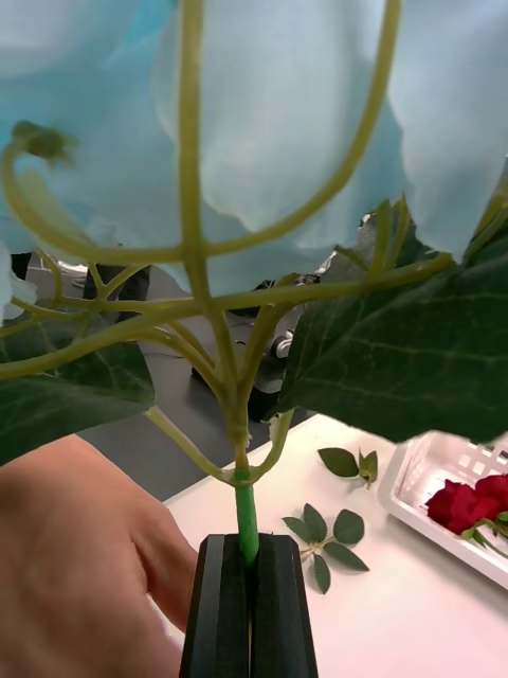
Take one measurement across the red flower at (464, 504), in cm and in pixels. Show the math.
Actual size ≈ 6.7 cm
Opposite edges: (450, 530), (473, 489)
Size in pixels = √((473 − 450)² + (530 − 489)²) = 47 px
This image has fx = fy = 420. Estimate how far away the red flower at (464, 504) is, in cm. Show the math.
Depth = focal length × actual size ÷ size in pixels = 420 × 6.7 ÷ 47 = 59.9 cm
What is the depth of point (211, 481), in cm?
59.0
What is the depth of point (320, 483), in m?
0.645
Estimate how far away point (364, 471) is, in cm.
67.5
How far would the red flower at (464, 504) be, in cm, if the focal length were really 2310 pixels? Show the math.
Depth = focal length × actual size ÷ size in pixels = 2310 × 6.7 ÷ 47 = 329.3 cm
